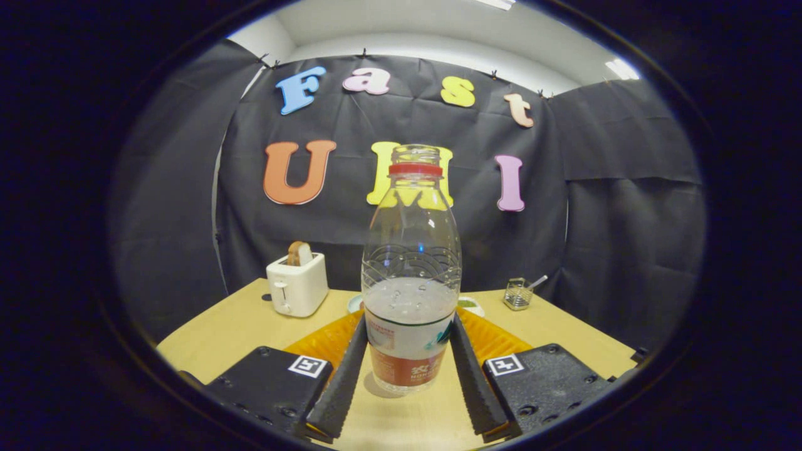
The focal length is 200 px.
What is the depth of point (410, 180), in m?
0.11
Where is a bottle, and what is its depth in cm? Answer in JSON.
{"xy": [413, 252], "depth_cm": 10.1}
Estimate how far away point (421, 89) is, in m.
0.75
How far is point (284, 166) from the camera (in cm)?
66.4
